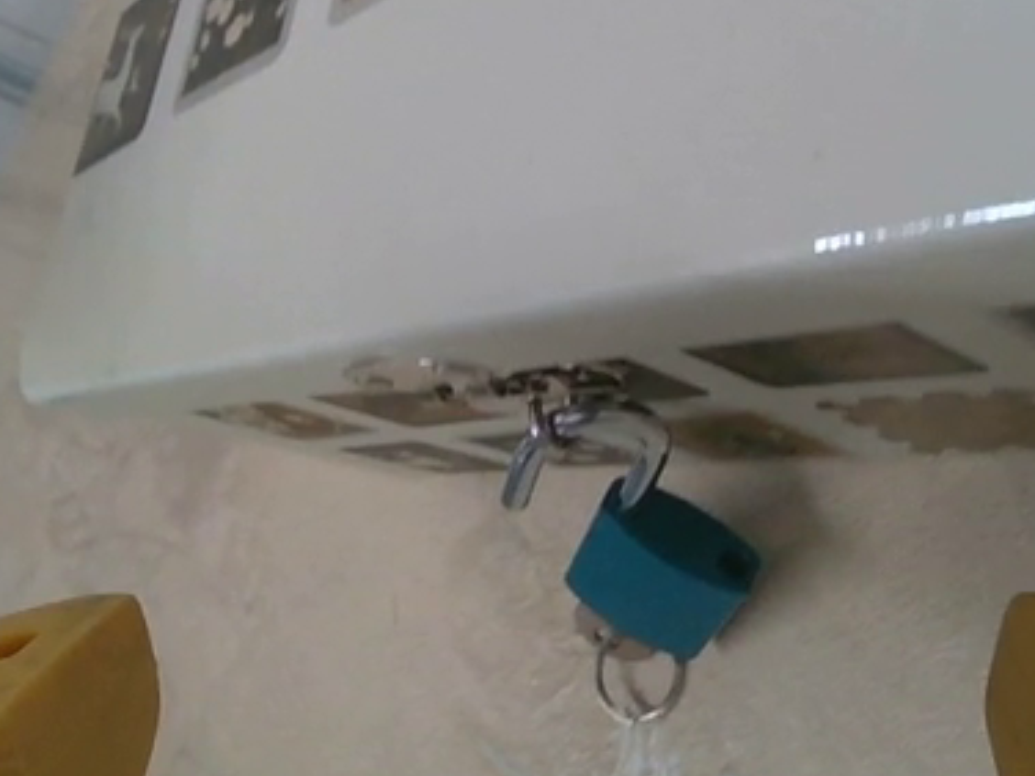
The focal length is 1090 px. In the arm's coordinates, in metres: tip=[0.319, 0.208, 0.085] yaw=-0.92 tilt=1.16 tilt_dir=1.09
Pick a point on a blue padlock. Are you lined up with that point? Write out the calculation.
Blue padlock: at (662, 568)
Where the gripper would land, going straight down: (969, 719)
Offset right in the picture: about -0.031 m
Offset up in the picture: about 0.021 m
Picture right, in the arm's axes = (cos(yaw), sin(yaw)) = (cos(-0.92), sin(-0.92)) = (0.606, -0.796)
Picture up, in the arm's axes = (-sin(yaw), cos(yaw)) = (0.796, 0.606)
Move = offset right * picture right + offset up * picture up = -0.031 * (0.606, -0.796) + 0.021 * (0.796, 0.606) = (-0.002, 0.037) m
Goal = tip + move = (0.319, 0.208) + (-0.002, 0.037) = (0.317, 0.245) m
Length of the move = sqrt((-0.002)^2 + 0.037^2) = 0.037 m
Lined up (within 0.02 m)? 0.037 >= 0.02, so no
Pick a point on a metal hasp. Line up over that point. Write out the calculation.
Metal hasp: at (557, 400)
Where the gripper would land, going straight down: (969, 719)
Offset right in the picture: about -0.023 m
Offset up in the picture: about 0.035 m
Picture right, in the arm's axes = (cos(yaw), sin(yaw)) = (cos(-0.92), sin(-0.92)) = (0.606, -0.796)
Picture up, in the arm's axes = (-sin(yaw), cos(yaw)) = (0.796, 0.606)
Move = offset right * picture right + offset up * picture up = -0.023 * (0.606, -0.796) + 0.035 * (0.796, 0.606) = (0.014, 0.040) m
Goal = tip + move = (0.319, 0.208) + (0.014, 0.040) = (0.333, 0.248) m
Length of the move = sqrt(0.014^2 + 0.040^2) = 0.042 m
Lined up before the move (within 0.02 m)? 0.042 >= 0.02, so no
